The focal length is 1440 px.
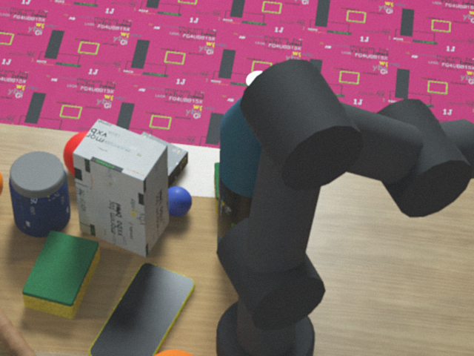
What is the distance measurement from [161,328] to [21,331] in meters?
0.17

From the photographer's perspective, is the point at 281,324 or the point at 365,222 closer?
the point at 281,324

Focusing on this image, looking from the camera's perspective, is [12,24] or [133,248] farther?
[12,24]

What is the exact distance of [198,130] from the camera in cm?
304.4

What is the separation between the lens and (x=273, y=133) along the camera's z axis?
143.7 centimetres

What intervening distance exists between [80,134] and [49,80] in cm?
123.1

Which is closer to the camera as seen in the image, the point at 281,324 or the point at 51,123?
the point at 281,324

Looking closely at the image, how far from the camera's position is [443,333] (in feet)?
5.91

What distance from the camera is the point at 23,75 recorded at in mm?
3133

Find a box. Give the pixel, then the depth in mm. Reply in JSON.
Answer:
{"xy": [121, 187], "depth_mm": 1773}

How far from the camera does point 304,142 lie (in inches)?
55.63

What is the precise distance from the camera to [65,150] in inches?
75.46

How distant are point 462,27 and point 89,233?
1603mm

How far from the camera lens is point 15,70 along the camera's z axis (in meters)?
3.14

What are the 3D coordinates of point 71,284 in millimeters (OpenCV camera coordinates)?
(-205, 132, 1791)

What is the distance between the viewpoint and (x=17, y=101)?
10.117 feet

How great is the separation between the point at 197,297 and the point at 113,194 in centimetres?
16.9

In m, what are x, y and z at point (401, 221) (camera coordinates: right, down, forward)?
(0.218, 0.057, 1.912)

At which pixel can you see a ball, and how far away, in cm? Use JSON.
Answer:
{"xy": [179, 201], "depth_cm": 187.8}
